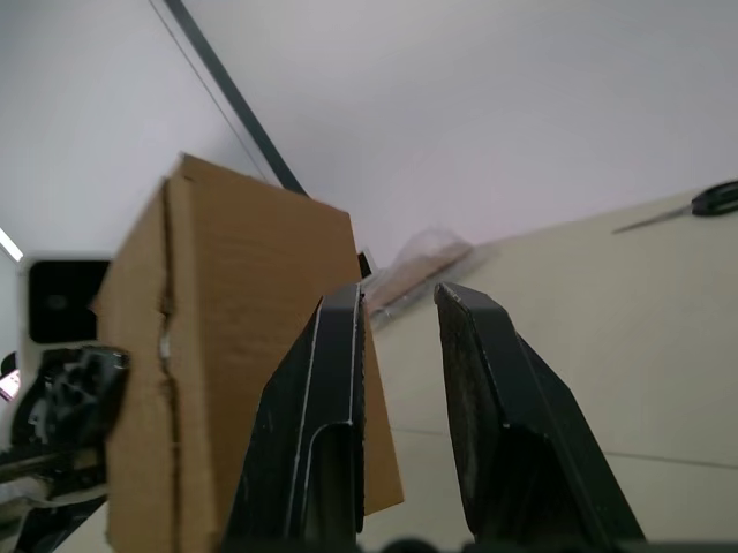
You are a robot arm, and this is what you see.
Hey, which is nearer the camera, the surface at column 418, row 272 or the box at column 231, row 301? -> the box at column 231, row 301
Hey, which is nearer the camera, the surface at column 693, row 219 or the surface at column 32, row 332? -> the surface at column 32, row 332
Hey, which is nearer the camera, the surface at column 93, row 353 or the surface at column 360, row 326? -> the surface at column 360, row 326
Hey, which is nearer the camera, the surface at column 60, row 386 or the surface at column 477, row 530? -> the surface at column 477, row 530
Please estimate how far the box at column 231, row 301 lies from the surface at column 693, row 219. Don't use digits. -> fifty-six centimetres
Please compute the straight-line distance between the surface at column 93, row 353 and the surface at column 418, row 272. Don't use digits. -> sixty centimetres
